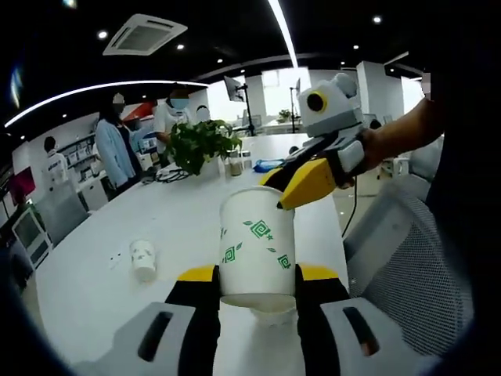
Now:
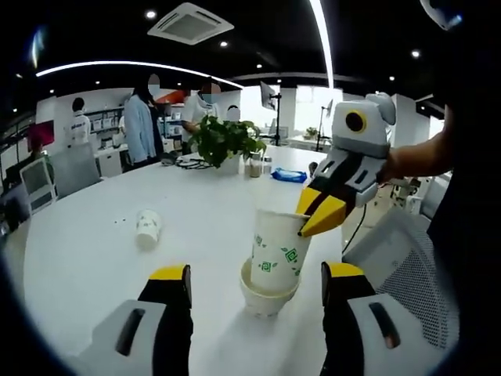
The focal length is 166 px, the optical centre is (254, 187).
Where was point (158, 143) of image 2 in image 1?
[135, 162]
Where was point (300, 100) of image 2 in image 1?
[267, 86]
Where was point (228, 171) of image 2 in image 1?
[209, 174]
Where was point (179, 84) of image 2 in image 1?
[144, 96]
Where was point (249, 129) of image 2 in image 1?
[221, 128]
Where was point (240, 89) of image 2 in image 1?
[206, 88]
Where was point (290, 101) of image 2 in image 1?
[258, 88]
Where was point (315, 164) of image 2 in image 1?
[295, 148]
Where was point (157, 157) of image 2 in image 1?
[137, 177]
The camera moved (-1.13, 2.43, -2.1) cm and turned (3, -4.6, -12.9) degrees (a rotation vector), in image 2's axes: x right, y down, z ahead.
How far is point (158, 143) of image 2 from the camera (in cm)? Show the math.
Same point in image 1: (135, 162)
Lens distortion: too large to triangulate
Depth ~ 135.0 cm
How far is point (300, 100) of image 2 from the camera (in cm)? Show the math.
Same point in image 1: (267, 86)
Lens distortion: too large to triangulate
Depth ~ 511.3 cm
